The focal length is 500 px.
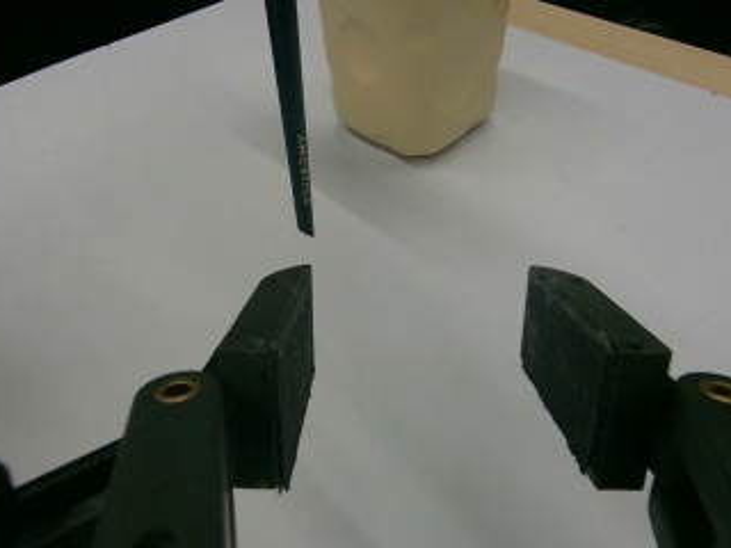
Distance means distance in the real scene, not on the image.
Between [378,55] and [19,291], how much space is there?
21.4 cm

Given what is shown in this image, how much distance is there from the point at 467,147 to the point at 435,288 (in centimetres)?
11.2

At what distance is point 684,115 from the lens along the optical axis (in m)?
0.30

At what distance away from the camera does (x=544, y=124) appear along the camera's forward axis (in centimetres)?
31.0

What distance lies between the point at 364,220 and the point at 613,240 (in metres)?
0.13

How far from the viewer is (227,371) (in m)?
0.07

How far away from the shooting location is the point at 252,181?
0.966 ft

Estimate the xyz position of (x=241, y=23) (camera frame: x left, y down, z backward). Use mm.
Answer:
(111, -224, -444)

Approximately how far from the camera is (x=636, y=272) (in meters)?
0.23

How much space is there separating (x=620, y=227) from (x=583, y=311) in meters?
0.19

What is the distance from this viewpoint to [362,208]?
272mm

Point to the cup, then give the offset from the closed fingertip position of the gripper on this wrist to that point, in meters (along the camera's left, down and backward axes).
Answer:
(414, 69), offset (-0.012, -0.106, -0.129)

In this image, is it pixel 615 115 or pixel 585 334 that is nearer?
pixel 585 334

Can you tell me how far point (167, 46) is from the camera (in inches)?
16.70

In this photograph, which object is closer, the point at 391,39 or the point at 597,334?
the point at 597,334

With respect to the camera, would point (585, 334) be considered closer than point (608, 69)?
Yes

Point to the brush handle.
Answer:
[291, 126]

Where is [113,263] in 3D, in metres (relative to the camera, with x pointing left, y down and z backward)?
(0.130, -0.005, -0.260)

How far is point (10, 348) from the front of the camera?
0.23m
